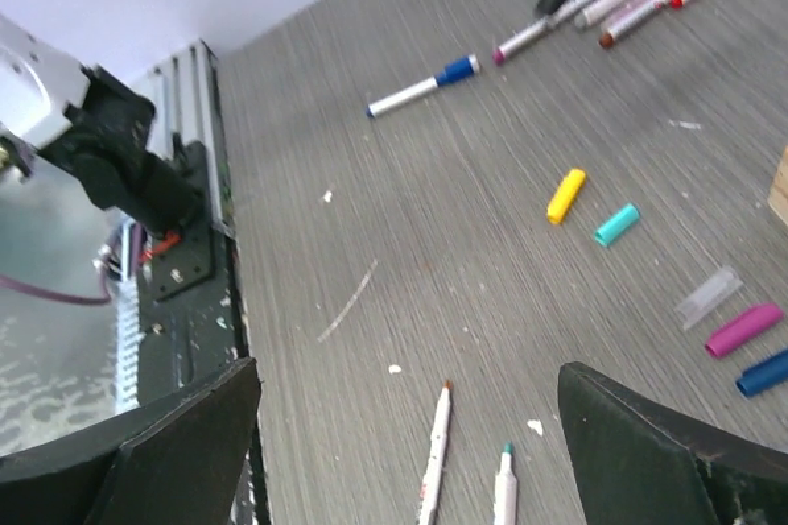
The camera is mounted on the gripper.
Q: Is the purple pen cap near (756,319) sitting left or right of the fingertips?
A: right
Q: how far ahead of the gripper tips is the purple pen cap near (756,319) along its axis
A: approximately 97 mm
